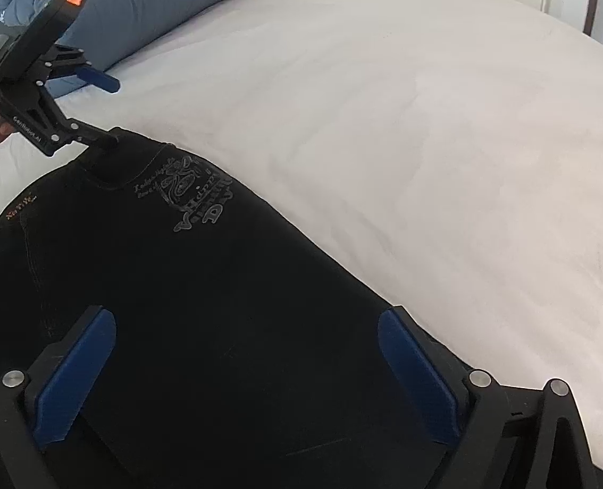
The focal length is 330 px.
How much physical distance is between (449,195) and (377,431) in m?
0.24

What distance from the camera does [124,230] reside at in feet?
1.07

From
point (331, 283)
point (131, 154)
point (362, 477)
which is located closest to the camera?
point (362, 477)

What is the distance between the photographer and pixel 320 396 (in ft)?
0.76

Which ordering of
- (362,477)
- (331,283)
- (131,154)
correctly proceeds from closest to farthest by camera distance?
(362,477), (331,283), (131,154)

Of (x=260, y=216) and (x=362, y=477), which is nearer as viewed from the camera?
(x=362, y=477)

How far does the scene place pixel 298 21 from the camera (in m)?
0.61

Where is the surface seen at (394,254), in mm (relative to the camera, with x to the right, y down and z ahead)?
(86, 10, 297)

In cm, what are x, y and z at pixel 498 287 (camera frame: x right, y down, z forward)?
(18.4, 4.2, 26.5)

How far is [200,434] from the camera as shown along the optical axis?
213 millimetres

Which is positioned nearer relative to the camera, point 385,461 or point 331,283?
point 385,461

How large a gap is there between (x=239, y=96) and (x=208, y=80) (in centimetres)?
9.1

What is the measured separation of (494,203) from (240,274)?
27.4 centimetres

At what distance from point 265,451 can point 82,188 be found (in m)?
0.39

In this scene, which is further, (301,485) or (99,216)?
(99,216)

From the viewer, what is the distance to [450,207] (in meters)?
0.32

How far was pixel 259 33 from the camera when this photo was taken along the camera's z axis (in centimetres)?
59.1

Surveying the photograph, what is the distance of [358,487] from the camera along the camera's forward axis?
0.612ft

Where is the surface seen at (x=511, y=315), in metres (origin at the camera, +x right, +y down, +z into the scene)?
(0.192, 0.066, 0.249)

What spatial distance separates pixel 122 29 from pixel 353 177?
0.66m

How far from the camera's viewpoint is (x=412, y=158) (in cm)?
35.5

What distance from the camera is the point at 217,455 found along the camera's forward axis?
8.02 inches

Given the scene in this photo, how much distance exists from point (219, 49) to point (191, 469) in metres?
0.68
